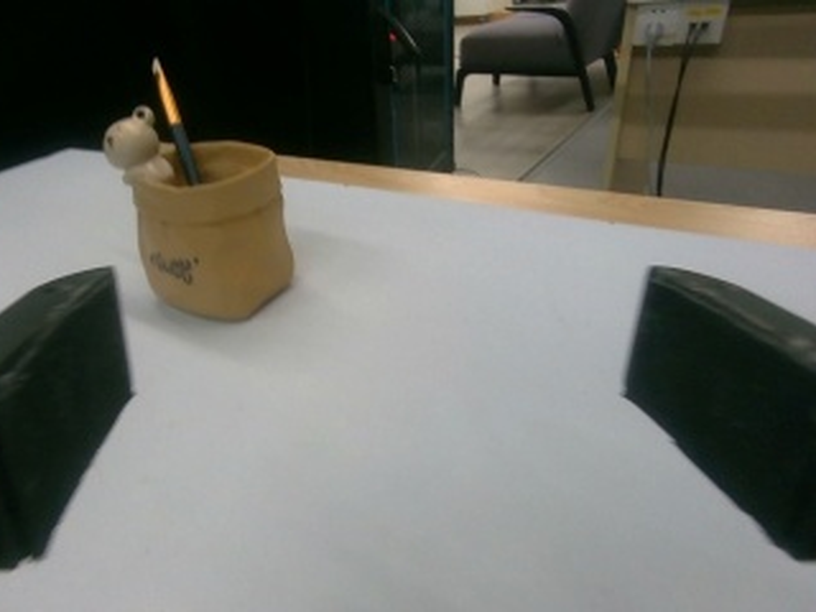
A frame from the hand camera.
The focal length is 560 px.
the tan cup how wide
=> Around 7.9 cm, I'd say.
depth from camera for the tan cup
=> I'd estimate 27.6 cm.
